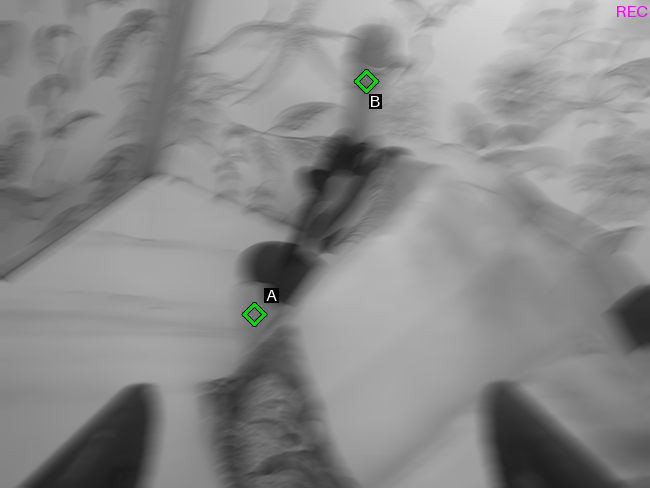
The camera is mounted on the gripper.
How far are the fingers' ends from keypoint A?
It measures 32.6 cm.

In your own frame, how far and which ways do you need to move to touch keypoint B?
About 4.5 cm right, 0.1 cm up and 34.3 cm forward.

